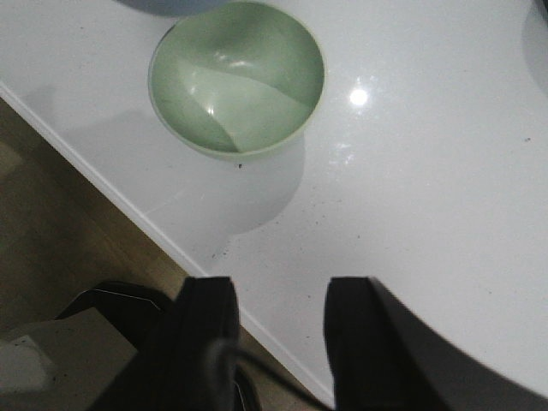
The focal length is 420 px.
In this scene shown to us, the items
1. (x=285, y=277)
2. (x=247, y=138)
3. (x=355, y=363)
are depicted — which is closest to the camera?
(x=355, y=363)

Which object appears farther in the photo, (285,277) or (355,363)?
(285,277)

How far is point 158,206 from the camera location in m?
0.350

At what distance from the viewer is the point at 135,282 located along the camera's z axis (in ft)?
3.844

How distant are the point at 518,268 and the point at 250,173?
22.4cm

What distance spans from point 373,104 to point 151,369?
1.109 feet

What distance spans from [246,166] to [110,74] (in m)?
0.156

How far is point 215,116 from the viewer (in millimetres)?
364

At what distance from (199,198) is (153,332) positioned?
0.264 meters

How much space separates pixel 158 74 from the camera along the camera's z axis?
1.041 feet

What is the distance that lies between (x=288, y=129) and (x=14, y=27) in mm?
292

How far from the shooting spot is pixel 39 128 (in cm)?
37.7

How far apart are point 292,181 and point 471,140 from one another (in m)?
0.158

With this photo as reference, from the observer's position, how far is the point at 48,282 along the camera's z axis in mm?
1173

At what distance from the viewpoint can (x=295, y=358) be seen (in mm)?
312

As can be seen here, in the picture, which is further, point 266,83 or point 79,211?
point 79,211

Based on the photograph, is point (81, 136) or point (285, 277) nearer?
point (285, 277)

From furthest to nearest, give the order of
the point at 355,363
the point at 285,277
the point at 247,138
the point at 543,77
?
the point at 543,77, the point at 247,138, the point at 285,277, the point at 355,363

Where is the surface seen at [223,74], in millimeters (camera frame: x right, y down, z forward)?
(-40, -103, 362)

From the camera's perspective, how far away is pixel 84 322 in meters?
0.863

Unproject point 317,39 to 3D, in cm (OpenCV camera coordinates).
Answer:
(3.4, -11.4, 31.1)

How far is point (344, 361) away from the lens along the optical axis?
0.086m

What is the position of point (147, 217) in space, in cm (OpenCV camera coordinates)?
(-10.2, 1.8, 34.8)
